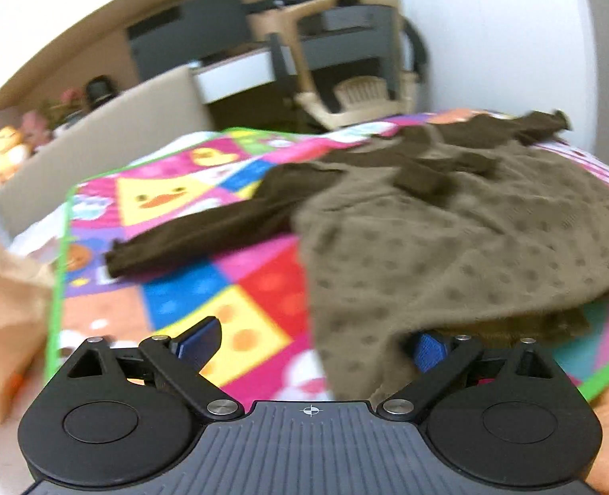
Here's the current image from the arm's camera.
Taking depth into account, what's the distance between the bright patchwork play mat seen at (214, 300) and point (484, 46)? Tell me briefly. Estimated: 98.8 cm.
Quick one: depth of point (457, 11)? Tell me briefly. About 64.4 cm from the camera.
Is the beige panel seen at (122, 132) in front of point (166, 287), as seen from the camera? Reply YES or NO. NO.
